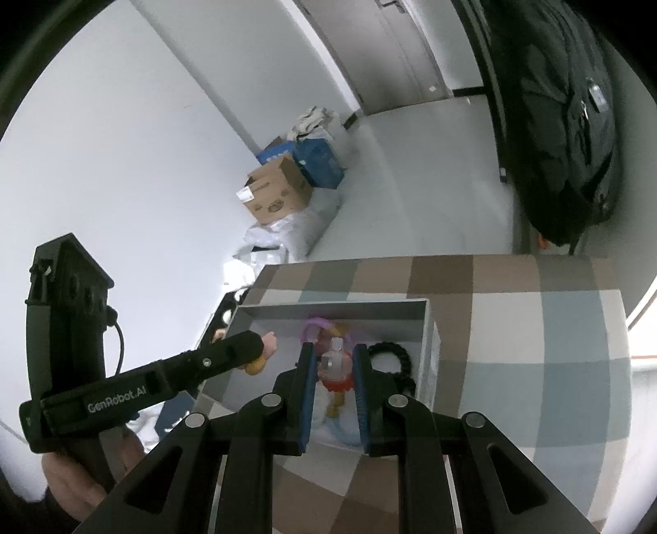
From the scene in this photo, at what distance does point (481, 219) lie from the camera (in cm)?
75.3

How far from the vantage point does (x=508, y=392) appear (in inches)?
5.39

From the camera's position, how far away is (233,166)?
3.497 ft

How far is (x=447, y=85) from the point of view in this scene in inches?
58.32

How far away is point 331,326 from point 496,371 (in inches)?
5.26

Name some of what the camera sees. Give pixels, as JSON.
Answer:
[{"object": "black braided cord", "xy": [389, 353]}, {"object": "small clear-and-red charm", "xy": [334, 361]}]

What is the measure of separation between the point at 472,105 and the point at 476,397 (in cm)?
207.2

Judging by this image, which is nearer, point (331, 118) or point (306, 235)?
point (306, 235)

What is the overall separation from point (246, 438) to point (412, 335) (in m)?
0.153

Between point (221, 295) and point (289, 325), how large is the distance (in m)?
0.969

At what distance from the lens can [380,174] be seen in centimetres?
122.1

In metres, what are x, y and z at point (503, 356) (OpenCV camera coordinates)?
(0.126, 0.053, 0.154)

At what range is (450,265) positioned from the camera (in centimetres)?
22.6

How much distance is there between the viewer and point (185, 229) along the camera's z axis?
3.003ft

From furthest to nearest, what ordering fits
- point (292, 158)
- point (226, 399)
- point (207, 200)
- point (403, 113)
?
point (403, 113) > point (292, 158) > point (207, 200) > point (226, 399)

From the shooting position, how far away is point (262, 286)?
13.69 inches

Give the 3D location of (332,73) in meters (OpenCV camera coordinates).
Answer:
(-0.024, -1.923, 1.701)

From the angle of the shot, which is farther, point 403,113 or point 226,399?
point 403,113
